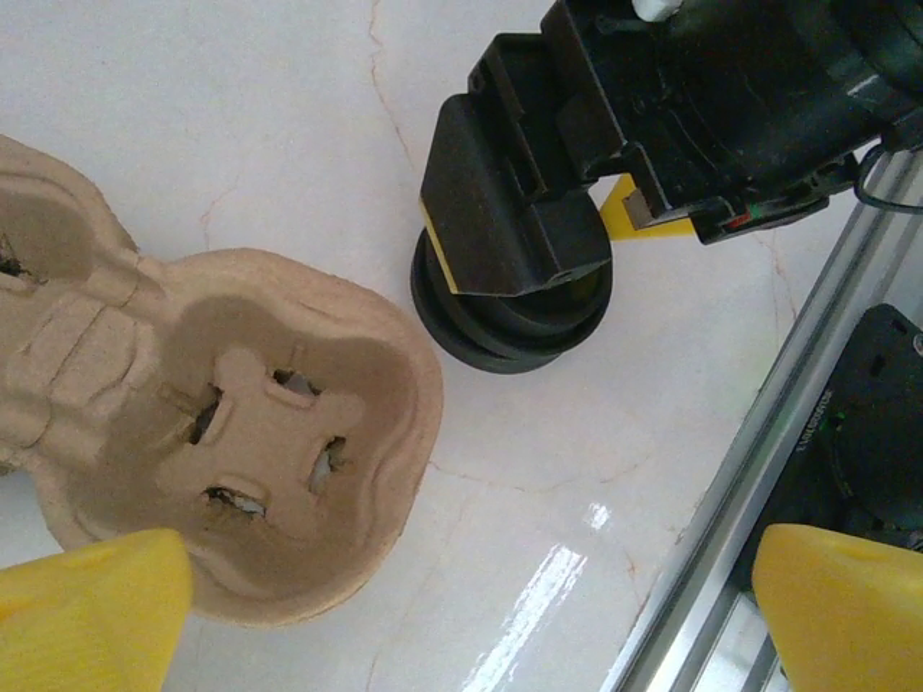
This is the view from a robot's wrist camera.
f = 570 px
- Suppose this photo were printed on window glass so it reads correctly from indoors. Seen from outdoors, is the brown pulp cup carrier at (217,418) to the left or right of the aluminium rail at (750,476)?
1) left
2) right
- 2) right
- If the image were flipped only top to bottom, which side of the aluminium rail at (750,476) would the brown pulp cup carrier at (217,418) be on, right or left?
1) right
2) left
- 2) left
